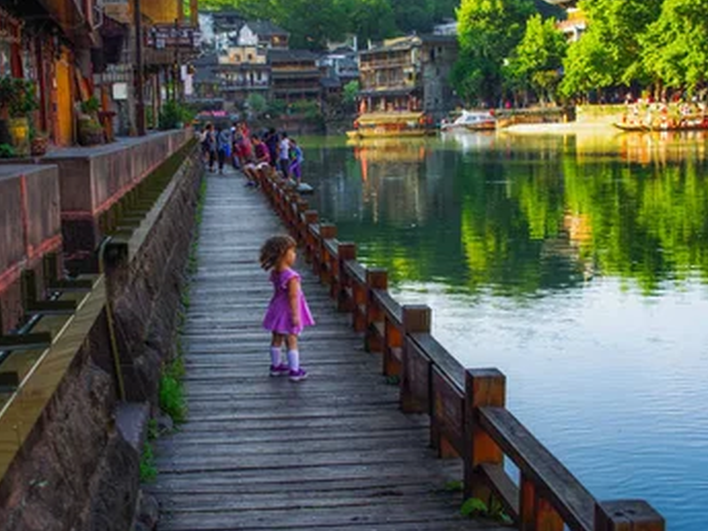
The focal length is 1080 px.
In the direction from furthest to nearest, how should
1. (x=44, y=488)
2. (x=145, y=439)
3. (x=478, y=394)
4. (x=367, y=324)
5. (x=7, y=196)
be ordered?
(x=367, y=324) > (x=145, y=439) > (x=478, y=394) > (x=7, y=196) > (x=44, y=488)

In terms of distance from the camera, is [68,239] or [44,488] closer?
[44,488]

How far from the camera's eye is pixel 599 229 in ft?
101

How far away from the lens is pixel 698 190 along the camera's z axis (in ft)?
127

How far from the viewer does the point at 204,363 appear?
1100cm

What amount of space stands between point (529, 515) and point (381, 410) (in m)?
3.52

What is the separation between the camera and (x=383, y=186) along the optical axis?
47.6 metres

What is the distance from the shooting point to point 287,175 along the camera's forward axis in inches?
1324

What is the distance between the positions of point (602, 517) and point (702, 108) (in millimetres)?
79698

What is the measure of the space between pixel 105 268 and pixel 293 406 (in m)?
2.67

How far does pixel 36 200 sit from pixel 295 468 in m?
3.09

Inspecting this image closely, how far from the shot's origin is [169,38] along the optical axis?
142 feet

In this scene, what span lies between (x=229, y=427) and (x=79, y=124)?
13.2m

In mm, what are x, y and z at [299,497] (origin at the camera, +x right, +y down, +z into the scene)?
(-370, 1561, 7306)

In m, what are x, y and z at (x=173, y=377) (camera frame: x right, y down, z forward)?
(-1.68, 1.05, 10.02)

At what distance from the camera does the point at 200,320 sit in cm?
1326

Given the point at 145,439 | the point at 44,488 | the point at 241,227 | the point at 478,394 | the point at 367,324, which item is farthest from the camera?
the point at 241,227

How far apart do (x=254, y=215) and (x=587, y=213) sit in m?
13.8

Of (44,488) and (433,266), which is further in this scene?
(433,266)

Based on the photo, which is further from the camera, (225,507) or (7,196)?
(225,507)

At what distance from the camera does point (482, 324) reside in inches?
769

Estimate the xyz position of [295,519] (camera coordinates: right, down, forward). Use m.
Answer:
(-0.38, 1.63, 6.93)

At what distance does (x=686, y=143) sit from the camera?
65.7m
